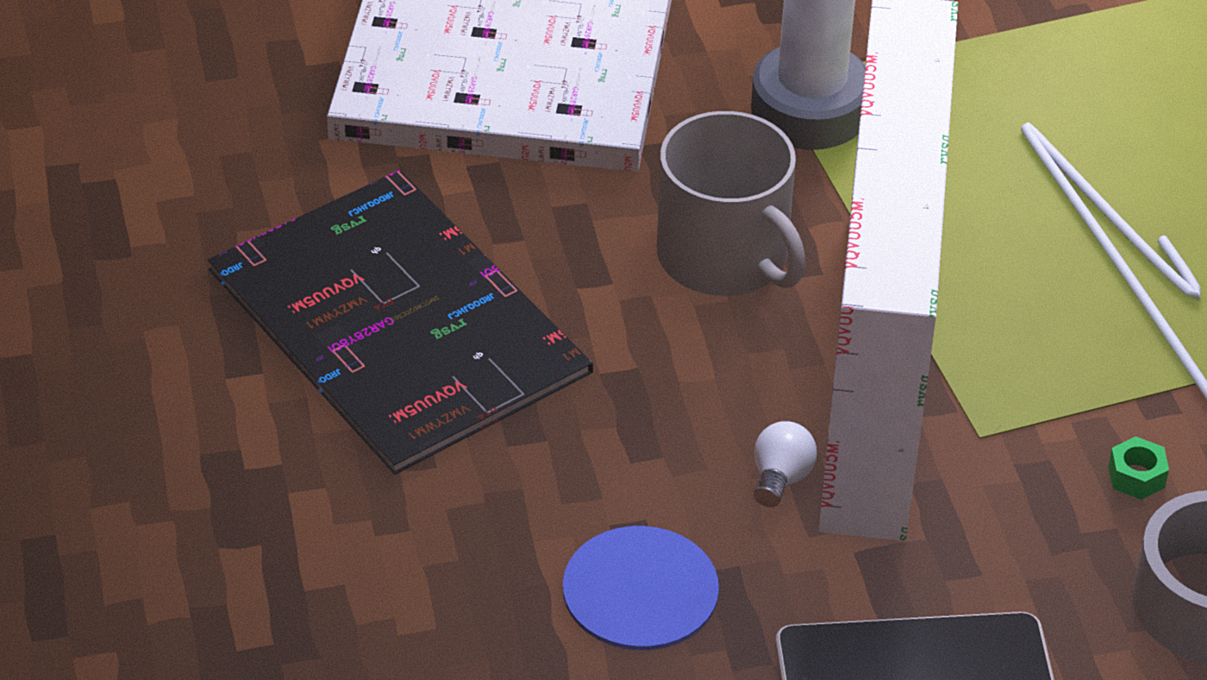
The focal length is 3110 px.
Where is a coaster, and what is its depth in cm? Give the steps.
Pixel: (641, 588)
Edges: (563, 588), (718, 588)
Size in the image = 718 - 563 = 155 px
True size ≈ 9.1 cm
Depth = focal length * true size / size in the image = 3110 * 9.1 / 155 = 182.6 cm
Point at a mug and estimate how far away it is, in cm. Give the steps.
Pixel: (728, 229)
Edges: (717, 111), (734, 294)
Size in the image = sqrt((734 - 717)^2 + (294 - 111)^2) = 184 px
True size ≈ 11.9 cm
Depth = focal length * true size / size in the image = 3110 * 11.9 / 184 = 201.1 cm
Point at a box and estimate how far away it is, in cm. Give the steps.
Pixel: (891, 270)
Edges: (846, 262), (938, 272)
Size in the image = sqrt((938 - 846)^2 + (272 - 262)^2) = 93 px
True size ≈ 5.2 cm
Depth = focal length * true size / size in the image = 3110 * 5.2 / 93 = 173.9 cm
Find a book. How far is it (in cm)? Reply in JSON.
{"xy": [399, 320], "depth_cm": 197.1}
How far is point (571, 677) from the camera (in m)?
1.78
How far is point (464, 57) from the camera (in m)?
2.13
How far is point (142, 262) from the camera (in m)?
2.02
